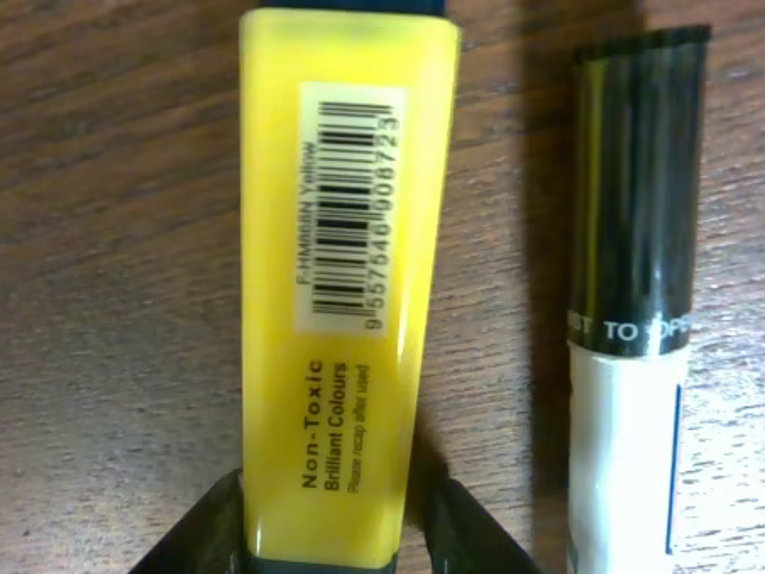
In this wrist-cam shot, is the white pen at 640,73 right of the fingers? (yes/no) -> yes
